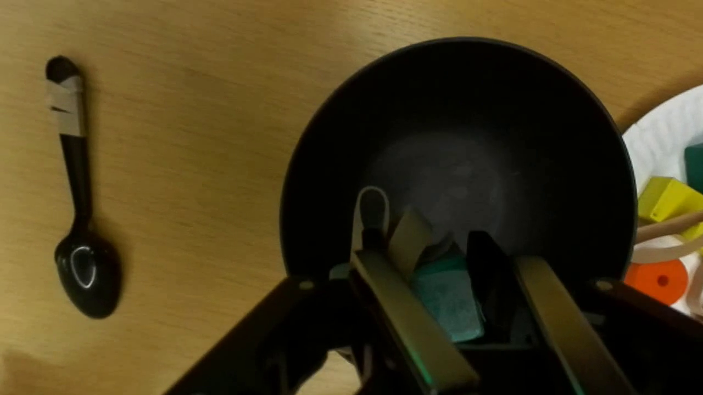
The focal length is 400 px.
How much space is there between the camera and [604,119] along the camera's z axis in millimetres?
186

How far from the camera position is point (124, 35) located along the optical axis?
23.9 centimetres

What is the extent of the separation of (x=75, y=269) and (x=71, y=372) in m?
0.072

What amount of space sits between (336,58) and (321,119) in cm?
8.0

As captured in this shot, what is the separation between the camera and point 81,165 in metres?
0.240

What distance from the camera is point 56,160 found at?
0.802 ft

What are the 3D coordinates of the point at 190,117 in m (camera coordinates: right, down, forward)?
(-0.099, -0.050, 0.245)

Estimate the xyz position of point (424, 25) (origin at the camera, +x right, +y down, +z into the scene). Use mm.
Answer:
(43, -106, 245)

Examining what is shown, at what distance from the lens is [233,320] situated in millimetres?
259

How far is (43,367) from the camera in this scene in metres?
0.257

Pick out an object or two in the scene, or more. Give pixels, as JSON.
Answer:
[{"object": "green block", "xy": [447, 299]}]

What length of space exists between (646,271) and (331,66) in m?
0.238

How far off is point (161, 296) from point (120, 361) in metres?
0.051

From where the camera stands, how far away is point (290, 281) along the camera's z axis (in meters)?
0.118

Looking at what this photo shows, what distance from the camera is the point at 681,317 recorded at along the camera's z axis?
0.105 metres
